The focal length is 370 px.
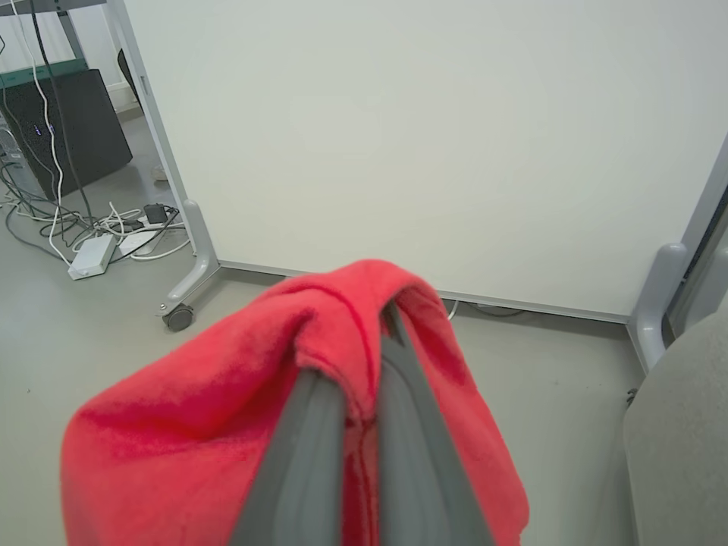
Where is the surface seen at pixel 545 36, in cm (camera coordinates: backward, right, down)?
(-48.4, 24.3, -31.7)

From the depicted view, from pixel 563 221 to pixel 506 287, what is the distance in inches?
6.59

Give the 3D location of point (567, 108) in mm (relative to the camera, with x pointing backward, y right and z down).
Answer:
(-523, 292, -237)

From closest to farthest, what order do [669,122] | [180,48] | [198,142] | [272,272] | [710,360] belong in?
[710,360] → [669,122] → [180,48] → [198,142] → [272,272]

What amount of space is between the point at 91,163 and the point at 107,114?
26.9 centimetres

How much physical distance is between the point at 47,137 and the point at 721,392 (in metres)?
2.102

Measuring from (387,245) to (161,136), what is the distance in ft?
1.735

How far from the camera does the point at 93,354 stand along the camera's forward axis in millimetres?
806

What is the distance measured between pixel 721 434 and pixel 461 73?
1.700 ft

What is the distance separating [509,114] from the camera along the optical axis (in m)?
0.553

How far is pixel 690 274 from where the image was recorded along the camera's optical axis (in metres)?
0.609

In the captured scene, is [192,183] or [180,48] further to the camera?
[192,183]

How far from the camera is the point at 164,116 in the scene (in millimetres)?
742

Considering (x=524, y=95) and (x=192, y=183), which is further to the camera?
(x=192, y=183)

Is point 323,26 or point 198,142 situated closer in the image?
point 323,26

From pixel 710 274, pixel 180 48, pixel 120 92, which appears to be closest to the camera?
pixel 710 274

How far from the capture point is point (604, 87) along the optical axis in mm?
495

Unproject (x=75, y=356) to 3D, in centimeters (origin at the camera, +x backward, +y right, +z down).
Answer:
(-80.2, -64.2, 18.7)

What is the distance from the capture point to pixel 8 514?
0.532 m

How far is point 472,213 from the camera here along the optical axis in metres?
0.660

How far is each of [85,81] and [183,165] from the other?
4.570ft

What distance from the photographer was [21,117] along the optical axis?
1.361m

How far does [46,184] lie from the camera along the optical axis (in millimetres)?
1489
